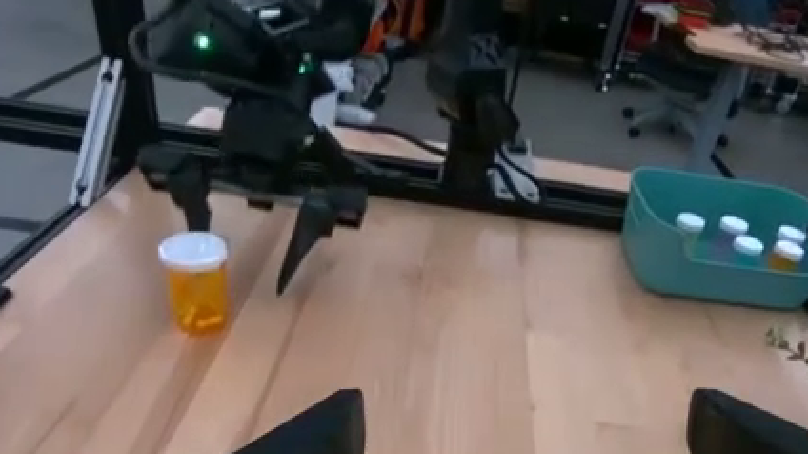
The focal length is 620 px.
Input: Checking alignment with the orange white-capped medicine bottle at (193,252): does the arm go left or right? Answer in a sentence.
Output: It's left for the orange white-capped medicine bottle at (193,252).
Input: The orange white-capped medicine bottle at (193,252) — how far ahead of the fingertips along the approach axis in millimeters? Tell me briefly.
Output: 326 mm more.
